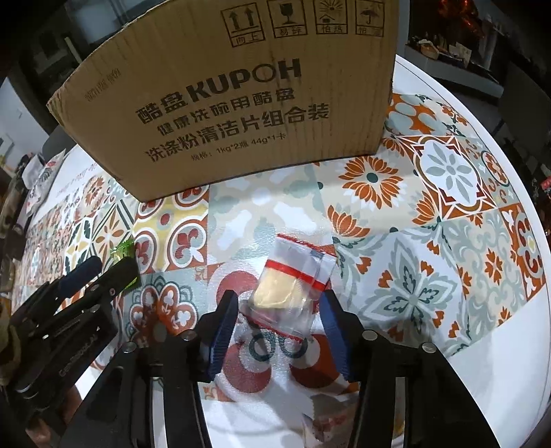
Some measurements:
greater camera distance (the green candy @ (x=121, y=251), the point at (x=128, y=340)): the green candy @ (x=121, y=251)
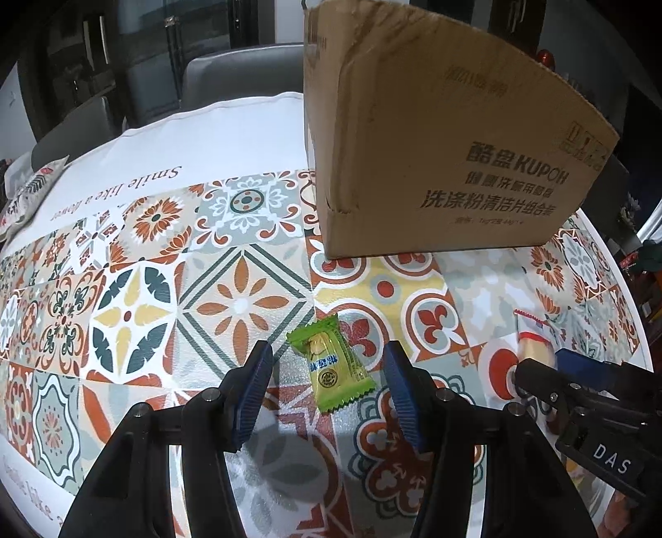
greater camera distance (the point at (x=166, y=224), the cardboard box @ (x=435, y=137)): the point at (x=166, y=224)
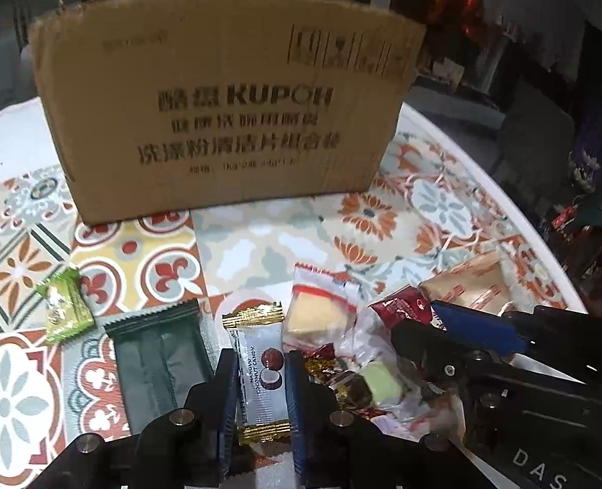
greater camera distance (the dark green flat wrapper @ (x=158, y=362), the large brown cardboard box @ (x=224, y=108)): the large brown cardboard box
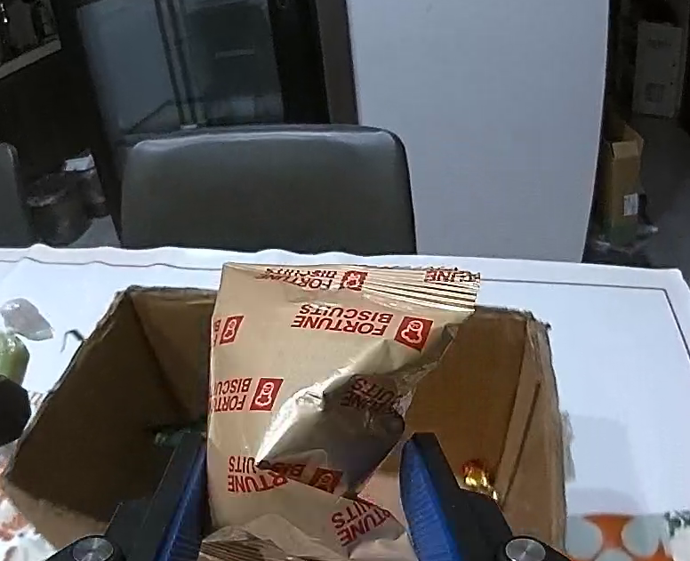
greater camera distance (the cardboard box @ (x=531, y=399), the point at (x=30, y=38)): the point at (x=30, y=38)
